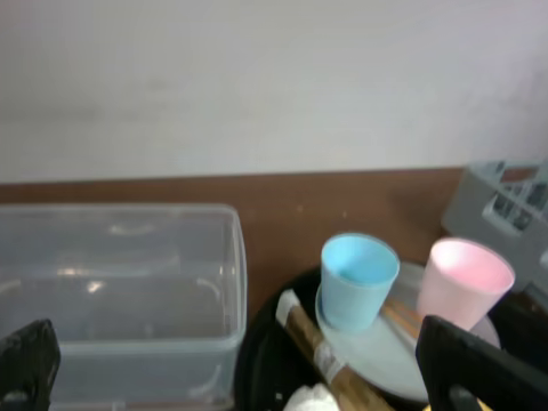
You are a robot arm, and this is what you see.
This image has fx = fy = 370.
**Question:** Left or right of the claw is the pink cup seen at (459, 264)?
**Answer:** Right, as far as I can tell.

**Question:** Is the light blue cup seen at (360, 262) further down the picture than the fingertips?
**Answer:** No.

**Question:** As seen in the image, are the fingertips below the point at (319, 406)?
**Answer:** No.

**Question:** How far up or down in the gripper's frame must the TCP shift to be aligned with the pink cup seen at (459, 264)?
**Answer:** The gripper's vertical error to the pink cup seen at (459, 264), expressed in its own frame, is 163 millimeters down.

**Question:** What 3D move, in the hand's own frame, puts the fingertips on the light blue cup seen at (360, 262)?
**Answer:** It's 133 millimeters right, 163 millimeters down and 271 millimeters forward in the gripper's frame.

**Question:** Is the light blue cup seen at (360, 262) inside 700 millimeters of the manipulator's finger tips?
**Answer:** yes

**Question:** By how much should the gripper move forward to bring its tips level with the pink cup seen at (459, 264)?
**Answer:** Roughly 265 millimeters.

